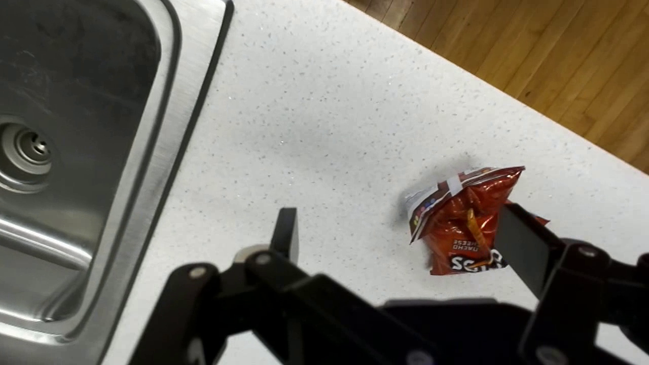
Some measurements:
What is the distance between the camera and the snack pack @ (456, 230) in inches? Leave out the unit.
14.4

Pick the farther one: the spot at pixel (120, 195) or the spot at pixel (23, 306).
spot at pixel (23, 306)

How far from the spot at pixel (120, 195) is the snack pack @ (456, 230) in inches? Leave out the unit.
13.7

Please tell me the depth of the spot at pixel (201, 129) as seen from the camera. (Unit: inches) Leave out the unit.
14.5

